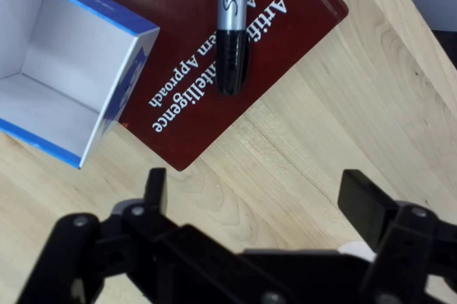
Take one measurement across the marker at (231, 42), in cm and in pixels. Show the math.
Actual size ≈ 2.4 cm
Edge pixels: (216, 42), (248, 42)
Size in pixels = 248 - 216 = 32 px
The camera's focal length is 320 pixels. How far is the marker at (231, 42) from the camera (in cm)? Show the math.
Depth = focal length · actual size / size in pixels = 320 · 2.4 / 32 = 24.0 cm
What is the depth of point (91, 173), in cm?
34.4
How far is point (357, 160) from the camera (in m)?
0.333
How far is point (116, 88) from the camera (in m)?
0.189
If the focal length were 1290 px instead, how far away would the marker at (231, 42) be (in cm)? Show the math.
Depth = focal length · actual size / size in pixels = 1290 · 2.4 / 32 = 96.8 cm
